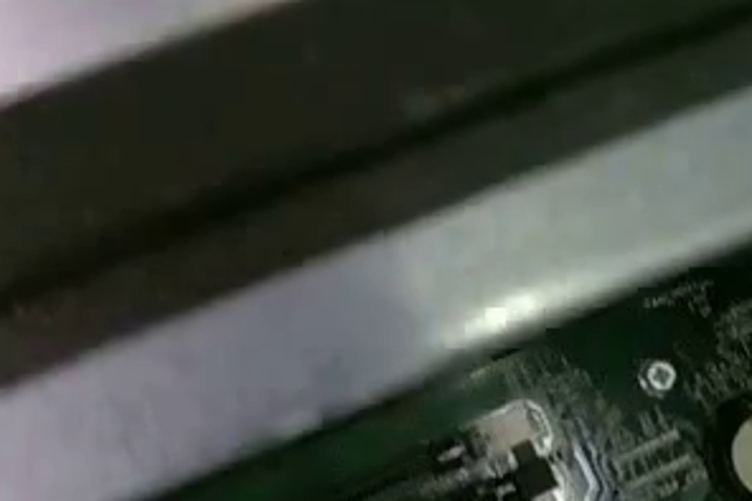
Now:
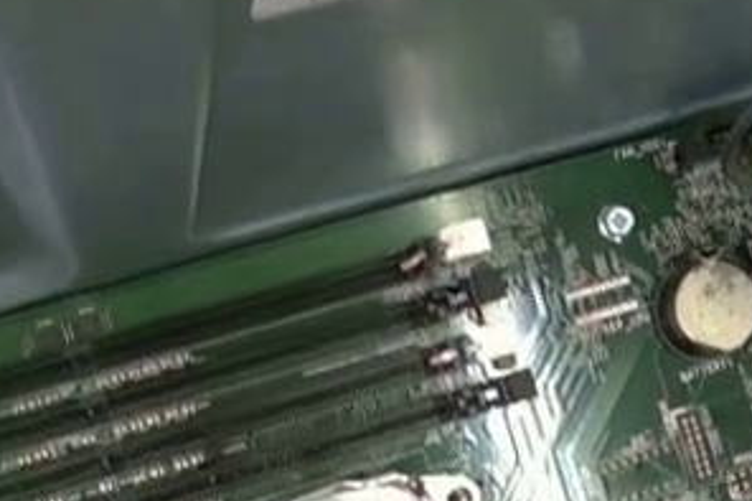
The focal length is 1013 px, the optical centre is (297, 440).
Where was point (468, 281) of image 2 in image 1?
[515, 473]
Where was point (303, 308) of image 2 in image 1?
out of view
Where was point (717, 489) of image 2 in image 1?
out of view
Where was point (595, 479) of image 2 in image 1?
out of view
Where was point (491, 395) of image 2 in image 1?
out of view
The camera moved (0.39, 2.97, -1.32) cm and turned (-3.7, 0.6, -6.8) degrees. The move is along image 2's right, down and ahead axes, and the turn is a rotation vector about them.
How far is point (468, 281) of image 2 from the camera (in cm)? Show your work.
Match in image 1: (515, 473)
Lens distortion: small
Without the rotation = (515, 473) rotated by (3.7, -0.6, 6.8) degrees = (502, 433)
Parallax in y = 433 - 281 = 152 px
Pixels from centre = 433 - 440 = -7 px
Depth = (focal length * move down - pixels from centre * move ahead) / parallax = (1013 * 2.97 - (-7) * (-1.32)) / 152 = (3008.61 - 9.24) / 152 = 2999.37 / 152 = 19.7 cm
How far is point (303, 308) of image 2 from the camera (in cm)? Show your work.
Match in image 1: out of view, so can't triangulate
Depth by eye ~ 20.6 cm
